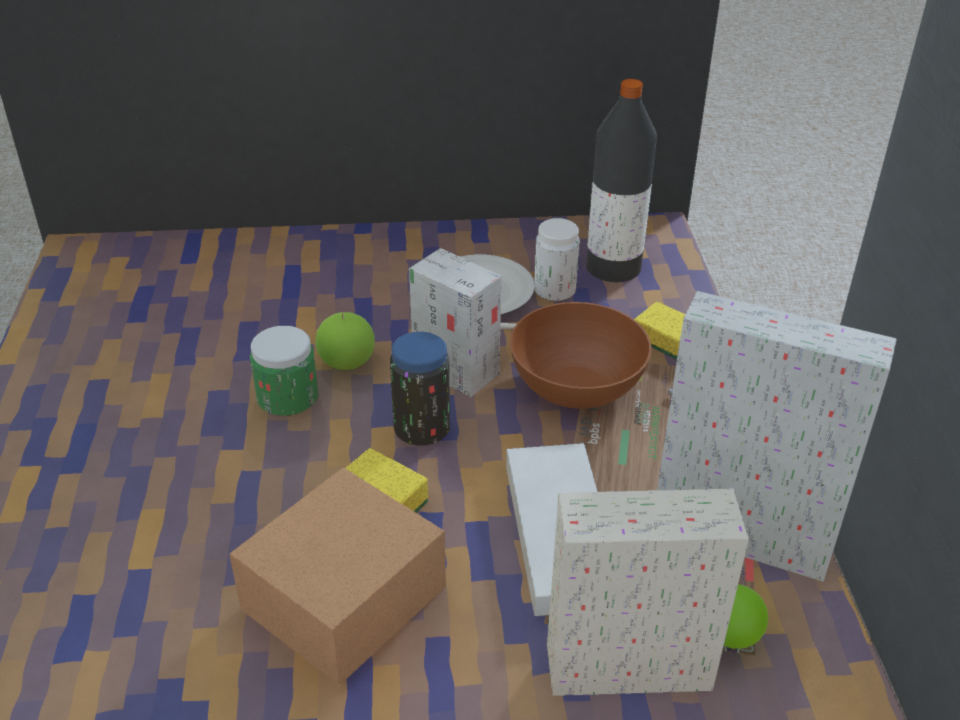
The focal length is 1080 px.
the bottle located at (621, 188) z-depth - 1.6 metres
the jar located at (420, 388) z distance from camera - 1.3 metres
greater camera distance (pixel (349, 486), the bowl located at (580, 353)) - the bowl located at (580, 353)
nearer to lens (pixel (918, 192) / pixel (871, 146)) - pixel (918, 192)
